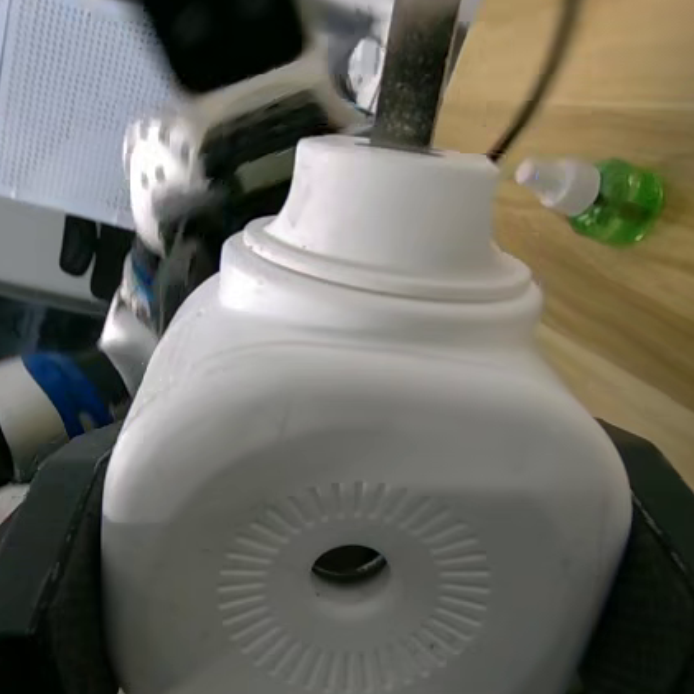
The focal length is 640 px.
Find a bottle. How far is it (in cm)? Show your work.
Location: (610, 200)
Edges: (574, 230), (599, 162)
Size in pixels = √((599 - 574)² + (230 - 162)²) = 72 px
Physical size ≈ 3.9 cm
Depth = focal length · physical size / size in pixels = 640 · 3.9 / 72 = 34.7 cm
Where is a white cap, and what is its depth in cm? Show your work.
Location: (566, 183)
Edges: (526, 187), (599, 187)
Size in pixels = 599 - 526 = 73 px
Physical size ≈ 4.0 cm
Depth = focal length · physical size / size in pixels = 640 · 4.0 / 73 = 35.1 cm
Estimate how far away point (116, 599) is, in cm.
7.1
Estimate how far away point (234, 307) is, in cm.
7.3
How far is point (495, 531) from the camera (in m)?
0.067
